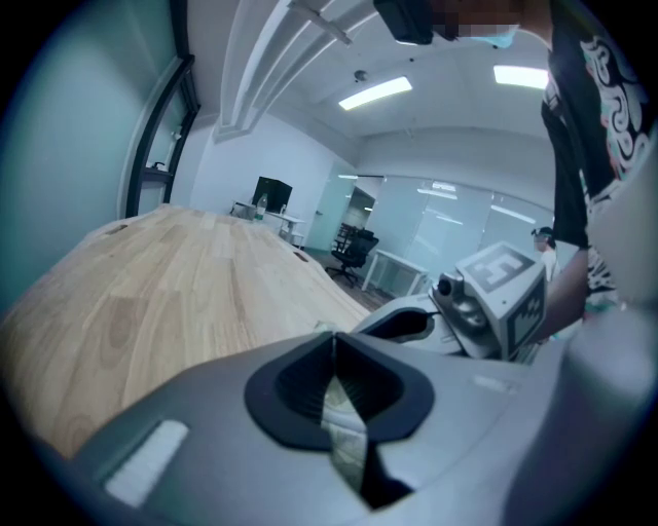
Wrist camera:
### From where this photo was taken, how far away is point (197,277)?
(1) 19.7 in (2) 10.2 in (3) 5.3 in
2

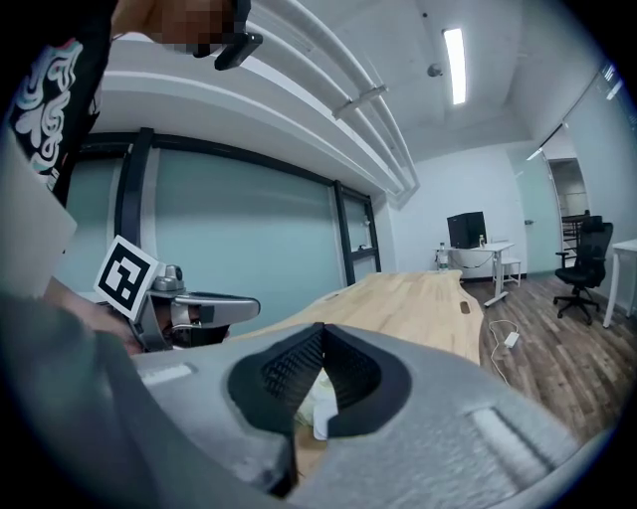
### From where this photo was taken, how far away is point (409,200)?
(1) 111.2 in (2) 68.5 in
1

